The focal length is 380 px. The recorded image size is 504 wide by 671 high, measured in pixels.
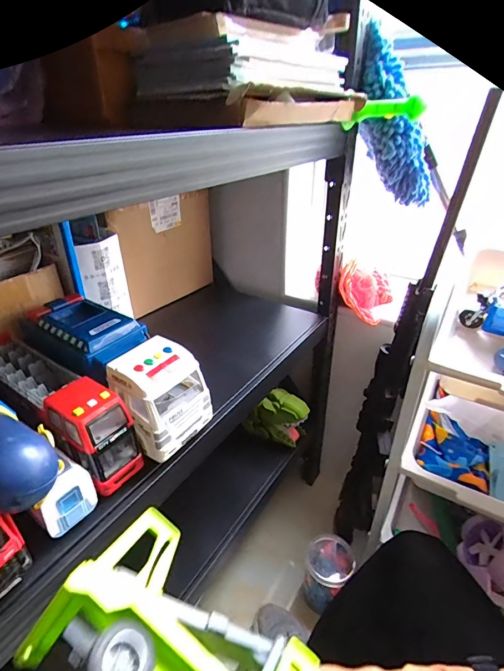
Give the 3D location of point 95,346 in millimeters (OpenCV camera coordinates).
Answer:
(-189, 13, 457)

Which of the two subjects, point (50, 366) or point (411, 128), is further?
point (411, 128)

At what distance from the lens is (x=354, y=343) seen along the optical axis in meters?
0.831

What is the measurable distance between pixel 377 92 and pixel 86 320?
557 mm

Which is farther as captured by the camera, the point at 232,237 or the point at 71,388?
the point at 232,237

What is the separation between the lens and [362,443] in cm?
82.6

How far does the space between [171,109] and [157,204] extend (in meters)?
0.243

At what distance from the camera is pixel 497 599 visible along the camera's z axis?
543 mm

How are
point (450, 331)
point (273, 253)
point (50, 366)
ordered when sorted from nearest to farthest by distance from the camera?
point (50, 366) < point (450, 331) < point (273, 253)

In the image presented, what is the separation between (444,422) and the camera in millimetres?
596

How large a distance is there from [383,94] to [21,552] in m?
0.744

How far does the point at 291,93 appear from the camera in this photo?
1.462 ft

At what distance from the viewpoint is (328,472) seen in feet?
3.418

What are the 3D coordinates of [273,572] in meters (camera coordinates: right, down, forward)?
(0.051, 0.570, 0.912)

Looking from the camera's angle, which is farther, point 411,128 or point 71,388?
point 411,128

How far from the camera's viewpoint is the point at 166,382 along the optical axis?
44.1 centimetres

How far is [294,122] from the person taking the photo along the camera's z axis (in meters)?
0.467

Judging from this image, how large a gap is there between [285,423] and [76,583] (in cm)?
62.0

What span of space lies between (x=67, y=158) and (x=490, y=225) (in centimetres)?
60.5

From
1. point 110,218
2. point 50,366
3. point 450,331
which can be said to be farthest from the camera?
point 110,218

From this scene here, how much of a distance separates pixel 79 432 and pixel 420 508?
0.622m

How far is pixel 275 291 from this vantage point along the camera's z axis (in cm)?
87.2

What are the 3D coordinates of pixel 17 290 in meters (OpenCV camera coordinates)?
(-0.330, -0.064, 0.534)
